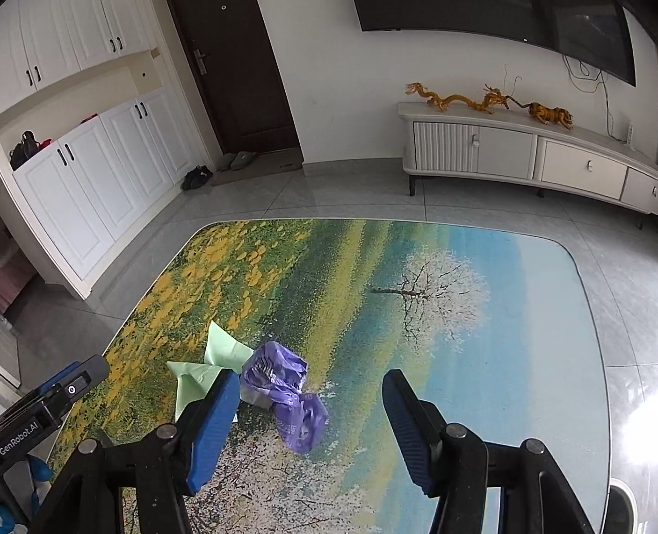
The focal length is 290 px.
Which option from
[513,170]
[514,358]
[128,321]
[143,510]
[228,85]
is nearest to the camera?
[143,510]

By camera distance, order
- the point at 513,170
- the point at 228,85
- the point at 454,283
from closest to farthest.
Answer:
the point at 454,283 → the point at 513,170 → the point at 228,85

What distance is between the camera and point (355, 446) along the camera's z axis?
17.9 cm

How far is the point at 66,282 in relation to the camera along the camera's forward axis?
3.955 feet

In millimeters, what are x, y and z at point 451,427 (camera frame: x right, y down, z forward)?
(38, 47, 71)

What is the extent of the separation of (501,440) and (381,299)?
0.568 ft

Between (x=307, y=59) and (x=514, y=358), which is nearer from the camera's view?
(x=514, y=358)

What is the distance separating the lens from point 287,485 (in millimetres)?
162

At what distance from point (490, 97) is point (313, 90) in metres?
0.89

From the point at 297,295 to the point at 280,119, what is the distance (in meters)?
2.14

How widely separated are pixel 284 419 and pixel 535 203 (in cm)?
149.9

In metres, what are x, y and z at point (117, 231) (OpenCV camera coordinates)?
(-1.395, -0.282, 1.537)

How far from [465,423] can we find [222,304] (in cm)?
28.0

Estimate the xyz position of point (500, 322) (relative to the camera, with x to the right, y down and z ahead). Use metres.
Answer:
(0.161, 0.047, 0.231)

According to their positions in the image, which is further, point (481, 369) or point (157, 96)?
point (157, 96)

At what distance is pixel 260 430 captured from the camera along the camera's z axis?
0.652 ft

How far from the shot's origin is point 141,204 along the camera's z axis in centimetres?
171.7

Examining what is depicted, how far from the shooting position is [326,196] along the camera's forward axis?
4.794 ft

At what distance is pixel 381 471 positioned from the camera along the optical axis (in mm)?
161

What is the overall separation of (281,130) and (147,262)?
1.43m

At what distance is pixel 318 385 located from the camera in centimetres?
22.3

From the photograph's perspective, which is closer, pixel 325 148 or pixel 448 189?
pixel 448 189

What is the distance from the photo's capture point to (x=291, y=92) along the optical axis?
1.37m
